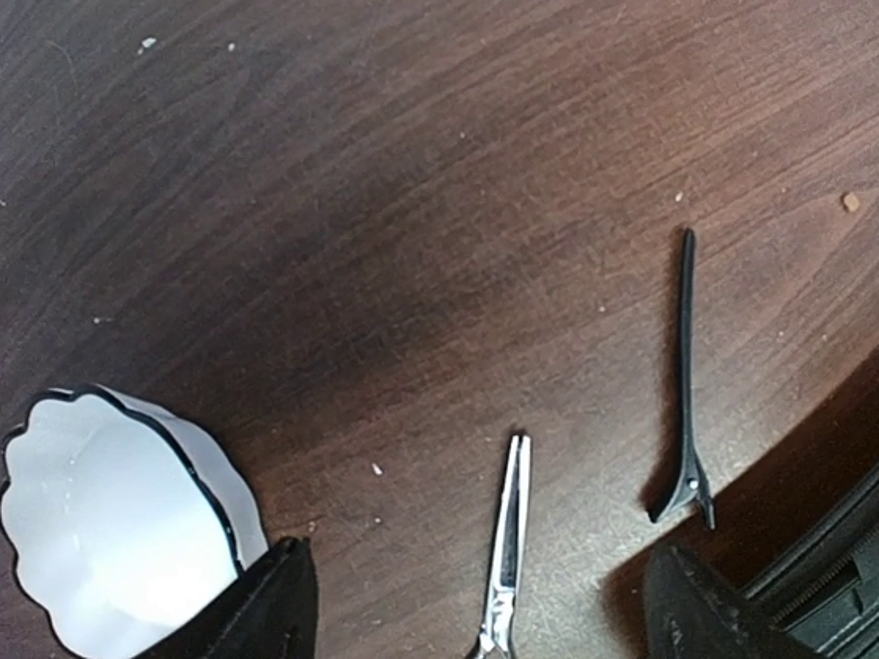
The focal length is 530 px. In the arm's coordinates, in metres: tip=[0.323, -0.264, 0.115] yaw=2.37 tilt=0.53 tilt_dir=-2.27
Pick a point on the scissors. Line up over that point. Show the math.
Scissors: at (513, 518)
Going straight down, the gripper lands at: (493, 463)
Error right in the image ≈ 0.007 m
Error up in the image ≈ -0.022 m
Image right, in the arm's axes = (cos(yaw), sin(yaw)) = (cos(2.37), sin(2.37)) = (-0.717, 0.697)
Image up, in the arm's axes = (-sin(yaw), cos(yaw)) = (-0.697, -0.717)
Move = error right * image right + error up * image up = 0.007 * (-0.717, 0.697) + (-0.022) * (-0.697, -0.717) = (0.010, 0.021) m
Goal = tip + move = (0.323, -0.264) + (0.010, 0.021) = (0.333, -0.243) m
Length of the move = sqrt(0.010^2 + 0.021^2) = 0.023 m
Lined up before moving (within 0.02 m)? 0.023 >= 0.02, so no
